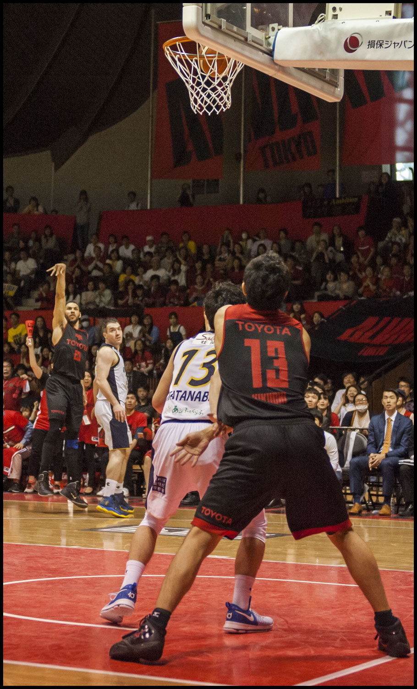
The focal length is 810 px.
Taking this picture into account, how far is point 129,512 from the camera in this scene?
382 inches

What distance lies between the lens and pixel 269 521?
32.2 feet

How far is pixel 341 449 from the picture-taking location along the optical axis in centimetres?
1137

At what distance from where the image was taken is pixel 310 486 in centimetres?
371

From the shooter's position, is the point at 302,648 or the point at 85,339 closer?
the point at 302,648

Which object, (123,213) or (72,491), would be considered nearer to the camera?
(72,491)

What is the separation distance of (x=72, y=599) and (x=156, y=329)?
12.1 meters

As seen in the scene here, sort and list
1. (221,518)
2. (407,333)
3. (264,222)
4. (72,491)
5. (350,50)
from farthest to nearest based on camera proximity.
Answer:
(264,222), (407,333), (72,491), (350,50), (221,518)

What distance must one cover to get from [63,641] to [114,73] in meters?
20.7

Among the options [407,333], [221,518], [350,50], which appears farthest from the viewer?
[407,333]

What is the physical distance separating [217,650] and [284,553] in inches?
137

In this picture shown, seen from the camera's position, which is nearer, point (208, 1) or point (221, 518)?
point (221, 518)

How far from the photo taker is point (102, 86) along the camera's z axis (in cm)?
2284

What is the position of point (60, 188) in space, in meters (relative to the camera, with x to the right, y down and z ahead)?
(-4.51, -4.75, 24.75)

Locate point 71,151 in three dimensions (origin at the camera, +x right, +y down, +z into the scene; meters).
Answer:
(-4.13, -5.82, 24.44)

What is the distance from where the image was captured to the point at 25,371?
600 inches

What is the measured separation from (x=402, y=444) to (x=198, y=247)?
10.7m

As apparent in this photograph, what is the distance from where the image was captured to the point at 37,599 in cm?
496

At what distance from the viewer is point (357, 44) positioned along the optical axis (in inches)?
198

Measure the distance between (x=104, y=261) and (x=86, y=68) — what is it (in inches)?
226

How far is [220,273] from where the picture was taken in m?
18.5

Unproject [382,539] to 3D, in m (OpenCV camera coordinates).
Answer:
(1.76, 1.97, 8.20)

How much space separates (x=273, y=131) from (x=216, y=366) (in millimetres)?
15978
